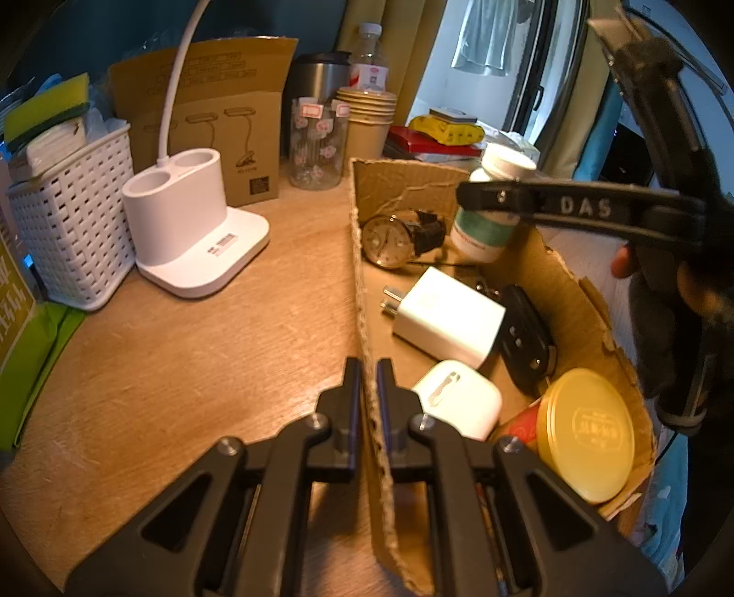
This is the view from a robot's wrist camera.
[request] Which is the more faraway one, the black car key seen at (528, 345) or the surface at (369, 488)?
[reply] The black car key seen at (528, 345) is further.
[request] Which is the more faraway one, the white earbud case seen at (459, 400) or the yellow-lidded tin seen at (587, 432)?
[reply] The white earbud case is further.
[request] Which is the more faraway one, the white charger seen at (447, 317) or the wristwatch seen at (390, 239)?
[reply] The wristwatch is further.
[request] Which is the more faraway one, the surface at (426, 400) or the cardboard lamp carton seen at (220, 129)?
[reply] The cardboard lamp carton seen at (220, 129) is further.
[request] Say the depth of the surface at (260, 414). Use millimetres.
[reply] 129 millimetres, roughly.
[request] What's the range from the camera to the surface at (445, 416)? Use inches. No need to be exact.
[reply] Close to 5 inches.
